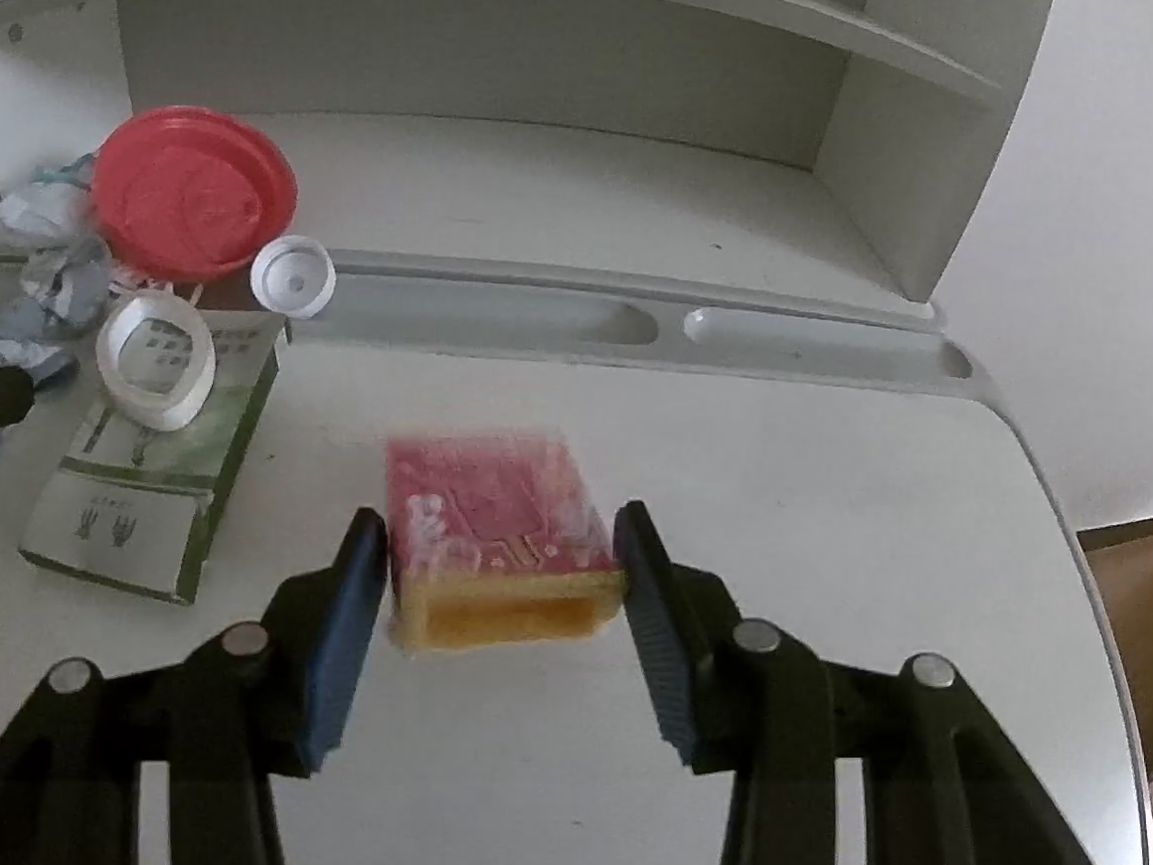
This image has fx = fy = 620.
Horizontal direction for moving the pink cover located at column 474, row 506 to the white cap located at column 291, row 272? (left/right)
Answer:
Left
In the image, to move the pink cover located at column 474, row 506 to the white cap located at column 291, row 272, is the direction down or up?
Answer:
Up
Does moving the pink cover located at column 474, row 506 to where the white cap located at column 291, row 272 is mean moving it farther from the camera or closer to the camera?
Answer:
Farther
Does the pink cover located at column 474, row 506 measure over 7 centimetres across?
Answer:
No
